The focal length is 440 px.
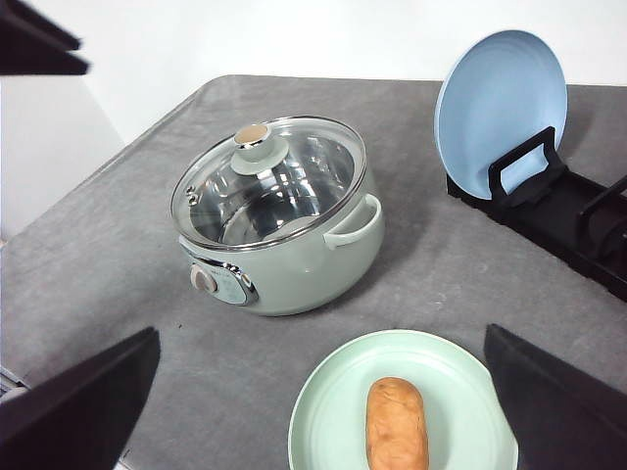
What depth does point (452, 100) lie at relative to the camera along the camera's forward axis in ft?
1.706

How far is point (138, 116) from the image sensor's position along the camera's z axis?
1492mm

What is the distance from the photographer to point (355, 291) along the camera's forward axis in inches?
21.39

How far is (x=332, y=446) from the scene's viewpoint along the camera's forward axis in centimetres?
41.4

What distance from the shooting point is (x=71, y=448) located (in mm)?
81

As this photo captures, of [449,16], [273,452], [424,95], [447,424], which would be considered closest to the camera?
[447,424]

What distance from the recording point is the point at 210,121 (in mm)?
970

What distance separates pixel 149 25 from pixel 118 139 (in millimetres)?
609

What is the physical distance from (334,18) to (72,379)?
911 mm

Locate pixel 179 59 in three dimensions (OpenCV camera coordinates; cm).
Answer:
(-38.0, -46.6, 118.9)

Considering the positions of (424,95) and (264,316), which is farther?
(424,95)

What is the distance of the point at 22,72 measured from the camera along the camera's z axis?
0.237 m

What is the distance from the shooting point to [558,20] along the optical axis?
679 mm

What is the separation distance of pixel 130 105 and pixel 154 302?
1.077 metres

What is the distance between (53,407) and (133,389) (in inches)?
0.89

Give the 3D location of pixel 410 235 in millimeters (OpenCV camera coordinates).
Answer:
(118, 2, 586)

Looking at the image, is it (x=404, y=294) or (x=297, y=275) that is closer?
(x=297, y=275)

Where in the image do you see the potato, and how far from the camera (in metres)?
(398, 427), 0.371 metres
